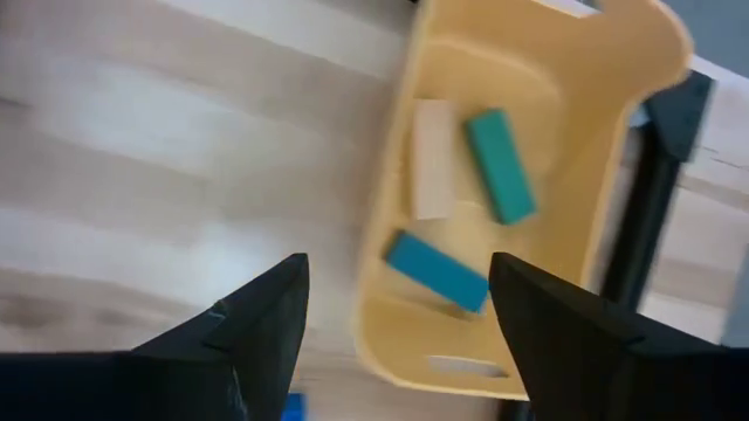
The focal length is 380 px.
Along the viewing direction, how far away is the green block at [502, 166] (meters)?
Looking through the camera, the green block at [502, 166] is about 0.242 meters away.
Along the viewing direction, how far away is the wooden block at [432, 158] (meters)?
Looking through the camera, the wooden block at [432, 158] is about 0.233 meters away.
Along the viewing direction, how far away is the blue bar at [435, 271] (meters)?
Looking through the camera, the blue bar at [435, 271] is about 0.238 meters away.
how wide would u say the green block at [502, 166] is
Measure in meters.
The physical width of the green block at [502, 166] comes out to 0.028 meters.
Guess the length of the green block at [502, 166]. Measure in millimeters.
The object referred to as the green block at [502, 166] is roughly 74 millimeters long.
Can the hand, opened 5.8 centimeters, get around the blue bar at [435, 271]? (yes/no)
yes
